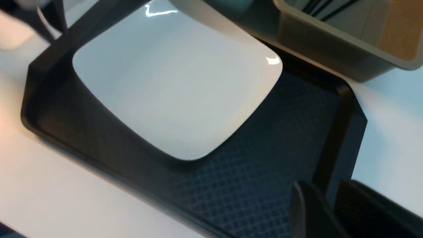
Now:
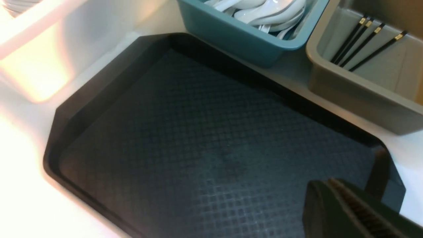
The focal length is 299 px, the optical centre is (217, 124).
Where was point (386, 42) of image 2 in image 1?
out of view
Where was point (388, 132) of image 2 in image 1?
[351, 79]
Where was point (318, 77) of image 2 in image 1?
[285, 26]
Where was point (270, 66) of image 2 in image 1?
[241, 19]
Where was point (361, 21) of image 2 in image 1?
out of view
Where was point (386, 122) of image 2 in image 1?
[348, 68]
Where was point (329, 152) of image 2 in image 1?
[295, 97]
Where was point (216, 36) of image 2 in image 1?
out of view
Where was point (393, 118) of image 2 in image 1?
[354, 63]
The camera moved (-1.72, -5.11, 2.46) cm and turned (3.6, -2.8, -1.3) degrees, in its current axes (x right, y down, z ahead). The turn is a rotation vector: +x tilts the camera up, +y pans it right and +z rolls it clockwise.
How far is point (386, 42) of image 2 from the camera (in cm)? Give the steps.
Same point in image 1: out of view, so can't triangulate
Depth by eye ≈ 55.9 cm
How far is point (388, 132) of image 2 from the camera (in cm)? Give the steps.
Same point in image 1: (351, 79)
Lens distortion: small
Without the rotation = (351, 79) rotated by (-3.6, 2.8, 1.3) degrees = (369, 100)
Parallax in y = 100 − 132 = -32 px
Pixels from centre = 100 − 124 = -24 px
Depth = (focal length × move down − pixels from centre × move ahead) / parallax = (299 × (-5.11) − (-24) × 2.46) / (-32) = (-1527.89 − (-59.04)) / (-32) = -1468.85 / (-32) = 45.9 cm
